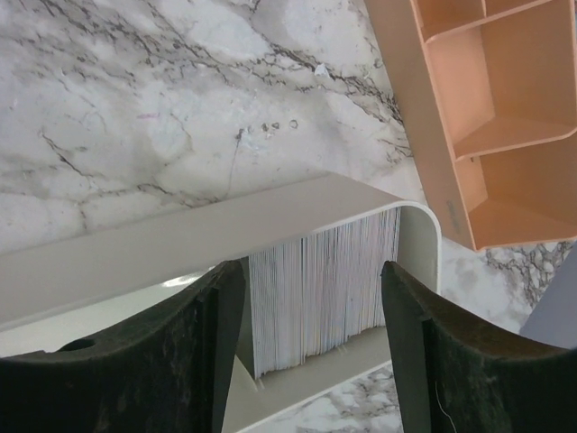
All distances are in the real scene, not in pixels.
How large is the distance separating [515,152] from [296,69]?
17.5 cm

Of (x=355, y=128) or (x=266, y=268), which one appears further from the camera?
(x=355, y=128)

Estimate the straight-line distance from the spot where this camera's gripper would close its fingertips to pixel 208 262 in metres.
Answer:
0.044

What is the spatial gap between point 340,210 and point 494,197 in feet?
0.660

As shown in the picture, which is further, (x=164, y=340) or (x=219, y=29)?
(x=219, y=29)

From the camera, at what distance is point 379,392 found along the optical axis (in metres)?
0.359

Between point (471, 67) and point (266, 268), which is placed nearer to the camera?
point (266, 268)

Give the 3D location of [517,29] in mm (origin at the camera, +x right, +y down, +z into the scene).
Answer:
(138, -113, 222)

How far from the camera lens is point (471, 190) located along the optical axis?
12.69 inches

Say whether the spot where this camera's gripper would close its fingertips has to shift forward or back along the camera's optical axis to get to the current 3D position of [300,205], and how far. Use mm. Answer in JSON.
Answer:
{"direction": "forward", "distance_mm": 63}

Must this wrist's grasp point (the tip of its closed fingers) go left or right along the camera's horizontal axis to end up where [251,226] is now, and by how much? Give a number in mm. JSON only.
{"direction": "left", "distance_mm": 27}

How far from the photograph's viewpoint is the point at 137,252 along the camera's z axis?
185 mm

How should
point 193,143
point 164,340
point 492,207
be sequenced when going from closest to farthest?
point 164,340 → point 193,143 → point 492,207

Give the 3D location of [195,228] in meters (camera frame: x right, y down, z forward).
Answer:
(-0.046, 0.006, 0.202)

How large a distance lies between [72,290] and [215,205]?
9.3 centimetres

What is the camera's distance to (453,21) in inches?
8.39

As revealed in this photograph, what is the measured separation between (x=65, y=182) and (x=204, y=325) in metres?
0.147

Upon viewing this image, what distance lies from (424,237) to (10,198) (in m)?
0.214

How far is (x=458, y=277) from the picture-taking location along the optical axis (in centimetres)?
35.5

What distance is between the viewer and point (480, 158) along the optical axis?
1.031 feet

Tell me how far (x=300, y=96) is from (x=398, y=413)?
1.052 ft

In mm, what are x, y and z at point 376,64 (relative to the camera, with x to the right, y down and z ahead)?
(59, -101, 255)

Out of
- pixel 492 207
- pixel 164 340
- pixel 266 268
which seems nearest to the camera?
pixel 164 340

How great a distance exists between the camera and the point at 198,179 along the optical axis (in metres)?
0.234

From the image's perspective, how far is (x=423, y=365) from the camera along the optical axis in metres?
0.082

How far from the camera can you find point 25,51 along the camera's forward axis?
0.187 metres

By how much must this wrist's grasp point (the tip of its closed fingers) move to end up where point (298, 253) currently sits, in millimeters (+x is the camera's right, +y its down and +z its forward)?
(-3, 0, 59)
